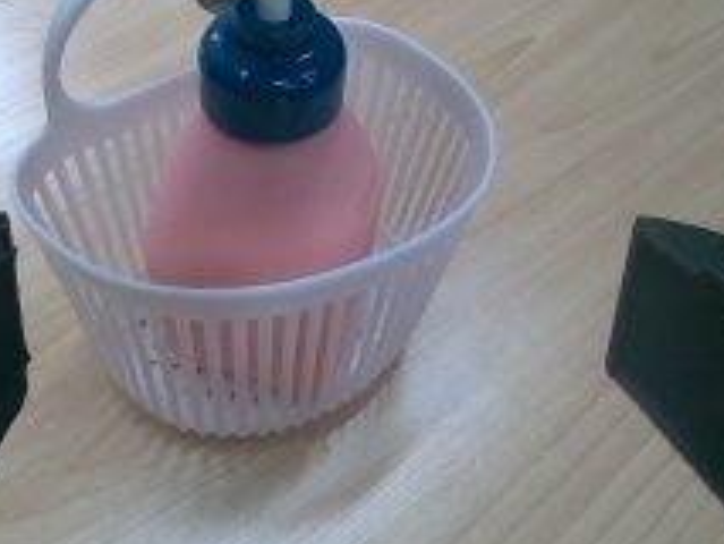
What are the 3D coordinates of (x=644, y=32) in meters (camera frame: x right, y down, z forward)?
(0.153, -0.132, 0.423)

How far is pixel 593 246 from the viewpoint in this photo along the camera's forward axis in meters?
0.328

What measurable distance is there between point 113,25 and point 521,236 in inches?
9.56

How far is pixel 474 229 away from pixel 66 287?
0.594ft

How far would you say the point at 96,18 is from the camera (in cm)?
38.9

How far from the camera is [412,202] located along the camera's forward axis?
270mm

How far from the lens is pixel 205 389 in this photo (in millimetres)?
221

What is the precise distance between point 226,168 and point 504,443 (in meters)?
0.147

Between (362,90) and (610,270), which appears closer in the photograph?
(362,90)

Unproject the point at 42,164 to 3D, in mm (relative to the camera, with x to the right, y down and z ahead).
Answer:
(-95, -32, 209)

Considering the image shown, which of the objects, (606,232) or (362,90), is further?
(606,232)

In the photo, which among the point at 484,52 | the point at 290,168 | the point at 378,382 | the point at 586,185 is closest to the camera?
the point at 290,168

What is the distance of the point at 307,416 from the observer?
254 millimetres

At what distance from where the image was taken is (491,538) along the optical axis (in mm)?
249

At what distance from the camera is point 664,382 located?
0.097m

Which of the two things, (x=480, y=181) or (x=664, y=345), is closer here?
(x=664, y=345)

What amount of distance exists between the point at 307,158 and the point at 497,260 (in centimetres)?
15.0

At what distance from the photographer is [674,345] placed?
9.5 cm

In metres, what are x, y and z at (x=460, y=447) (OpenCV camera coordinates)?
(0.034, 0.061, 0.266)

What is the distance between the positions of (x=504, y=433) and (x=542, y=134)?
160mm

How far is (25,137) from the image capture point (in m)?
0.332

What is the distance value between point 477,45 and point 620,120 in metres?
0.084

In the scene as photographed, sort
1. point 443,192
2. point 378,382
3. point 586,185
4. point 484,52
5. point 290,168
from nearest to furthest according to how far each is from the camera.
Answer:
point 290,168
point 443,192
point 378,382
point 586,185
point 484,52
